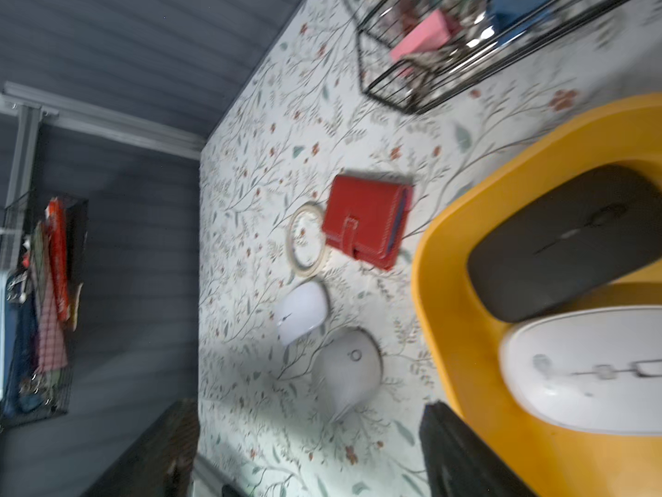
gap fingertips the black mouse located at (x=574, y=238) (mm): 178
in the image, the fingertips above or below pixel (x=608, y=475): above
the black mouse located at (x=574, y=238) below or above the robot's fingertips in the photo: above
